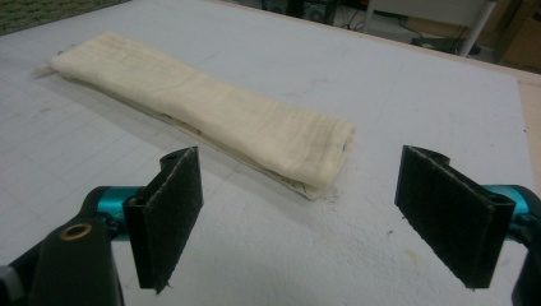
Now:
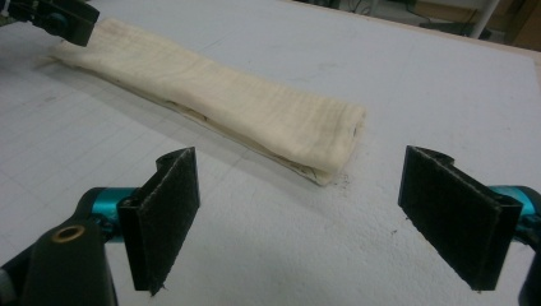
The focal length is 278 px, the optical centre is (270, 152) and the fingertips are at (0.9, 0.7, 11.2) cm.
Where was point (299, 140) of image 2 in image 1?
[290, 155]
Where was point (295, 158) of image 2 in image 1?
[285, 173]
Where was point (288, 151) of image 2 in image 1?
[279, 165]
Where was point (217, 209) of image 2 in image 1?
[208, 223]
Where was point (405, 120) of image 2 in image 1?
[393, 136]
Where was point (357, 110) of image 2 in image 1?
[347, 126]
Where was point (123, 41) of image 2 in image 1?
[120, 54]
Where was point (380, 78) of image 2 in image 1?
[371, 94]
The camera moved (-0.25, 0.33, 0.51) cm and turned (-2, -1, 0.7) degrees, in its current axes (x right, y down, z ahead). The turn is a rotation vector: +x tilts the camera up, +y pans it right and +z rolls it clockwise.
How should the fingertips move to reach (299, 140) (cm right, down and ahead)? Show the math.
In image 1: (290, 155)
Lens distortion: small
Without the rotation = (290, 155) rotated by (2, 1, -0.7) degrees = (295, 145)
Disparity in y = 145 - 140 = 5 px, too small to triangulate
Depth by eye: about 18.4 cm
Right of the camera = (x - centre x) * depth / focal length = (299 - 270) * 18.4 / 278 = 1.9 cm
Down from the camera = (y - centre y) * depth / focal length = (140 - 152) * 18.4 / 278 = -0.8 cm
From the fingertips = (right, down, depth) - fingertips = (1.9, -0.8, 18.4) - (0.9, 0.7, 11.2) = (1.0, -1.5, 7.2) cm
Between the fingers? no
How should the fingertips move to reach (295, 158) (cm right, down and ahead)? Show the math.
In image 1: (285, 173)
Lens distortion: small
Without the rotation = (285, 173) rotated by (2, 1, -0.7) degrees = (290, 163)
Disparity in x = 290 - 295 = -5 px, too small to triangulate
Depth by eye: about 17.6 cm
Right of the camera = (x - centre x) * depth / focal length = (295 - 270) * 17.6 / 278 = 1.6 cm
Down from the camera = (y - centre y) * depth / focal length = (158 - 152) * 17.6 / 278 = 0.4 cm
From the fingertips = (right, down, depth) - fingertips = (1.6, 0.4, 17.6) - (0.9, 0.7, 11.2) = (0.7, -0.3, 6.4) cm
Between the fingers? no
